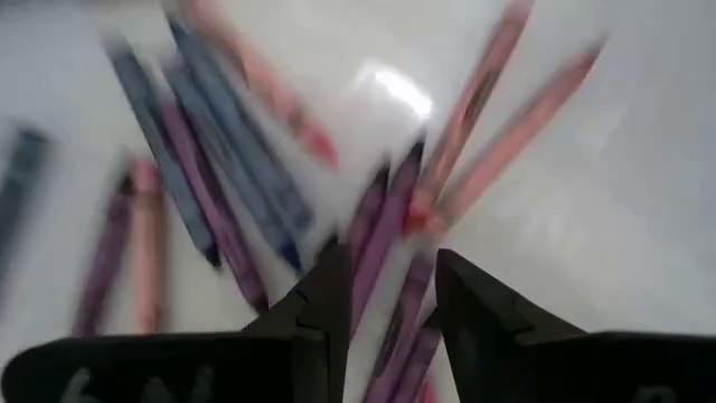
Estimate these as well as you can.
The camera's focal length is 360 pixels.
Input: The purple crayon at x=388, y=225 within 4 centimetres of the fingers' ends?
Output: Yes.
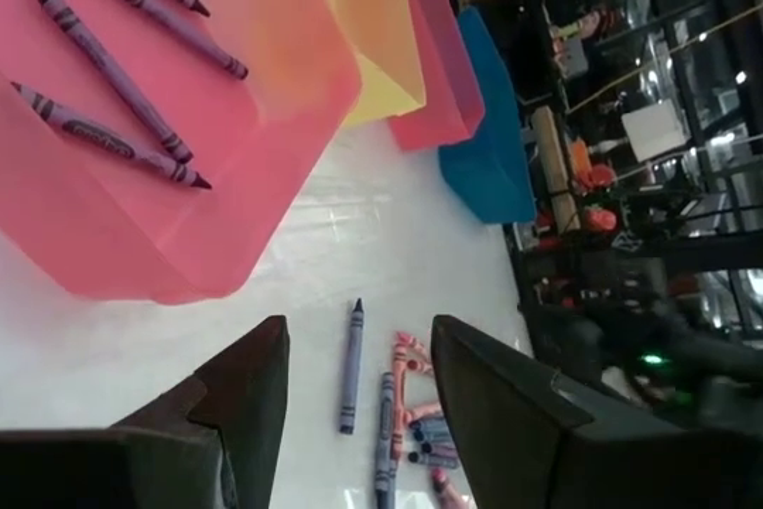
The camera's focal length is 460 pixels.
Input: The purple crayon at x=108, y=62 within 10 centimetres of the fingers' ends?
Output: No.
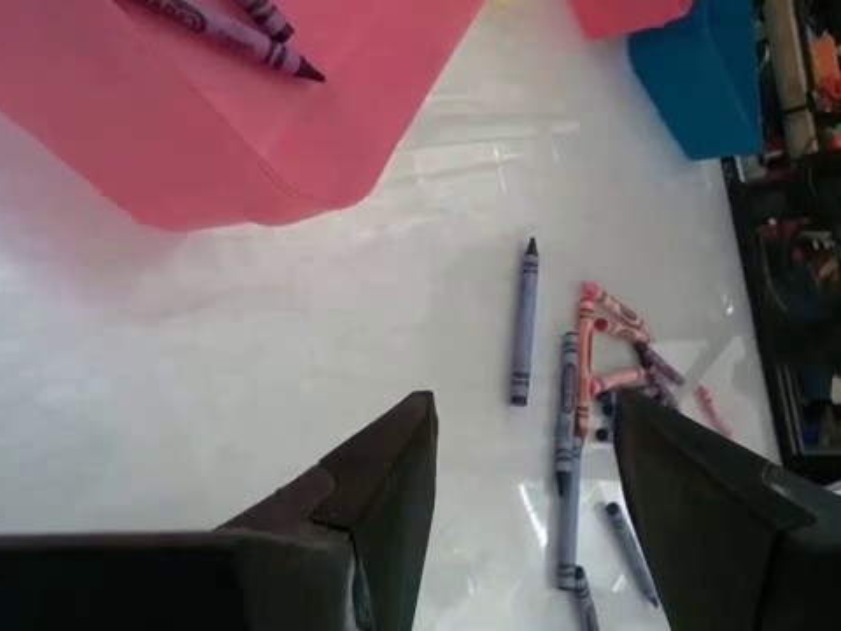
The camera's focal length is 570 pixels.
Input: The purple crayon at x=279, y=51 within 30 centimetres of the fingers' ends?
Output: Yes.
